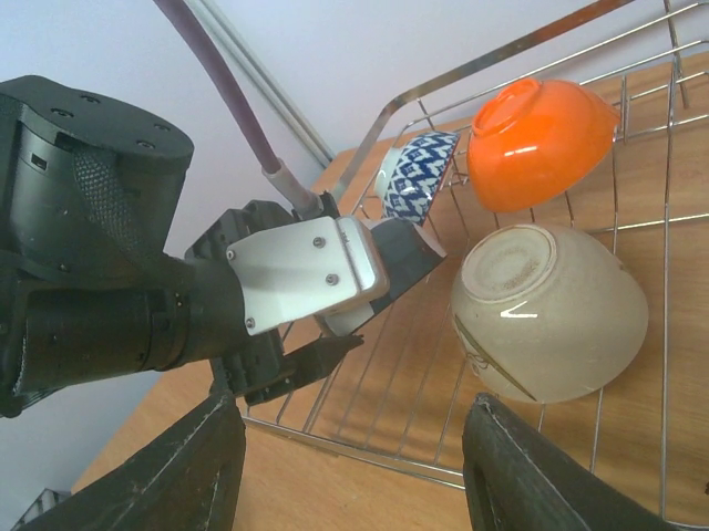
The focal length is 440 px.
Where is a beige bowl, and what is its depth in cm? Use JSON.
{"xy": [550, 312], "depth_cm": 22.1}
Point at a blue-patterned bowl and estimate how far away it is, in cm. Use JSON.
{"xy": [412, 170], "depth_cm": 36.7}
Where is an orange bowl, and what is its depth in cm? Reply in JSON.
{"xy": [543, 133], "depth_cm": 28.1}
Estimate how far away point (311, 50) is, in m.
0.685
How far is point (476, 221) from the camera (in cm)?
44.7
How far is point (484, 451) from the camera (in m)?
0.082
